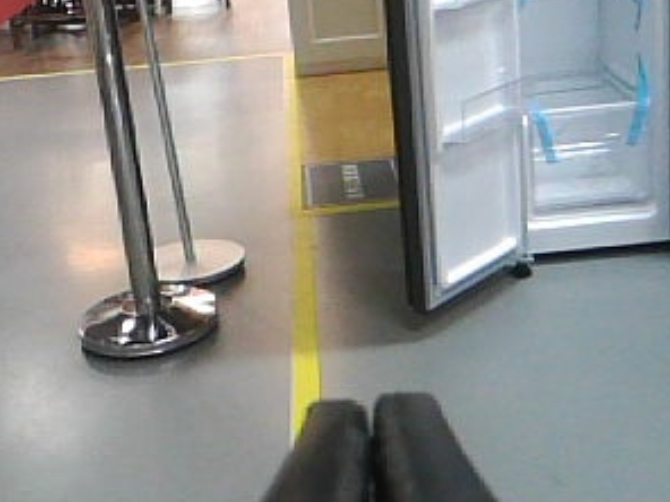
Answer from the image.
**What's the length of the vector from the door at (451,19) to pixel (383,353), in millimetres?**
678 millimetres or so.

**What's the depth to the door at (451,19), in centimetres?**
Close to 216.0 centimetres.

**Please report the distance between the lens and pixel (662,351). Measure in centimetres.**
The depth is 213.7 centimetres.

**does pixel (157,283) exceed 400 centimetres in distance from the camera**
No

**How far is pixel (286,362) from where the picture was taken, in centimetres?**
The depth is 226.5 centimetres.

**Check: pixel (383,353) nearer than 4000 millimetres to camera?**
Yes

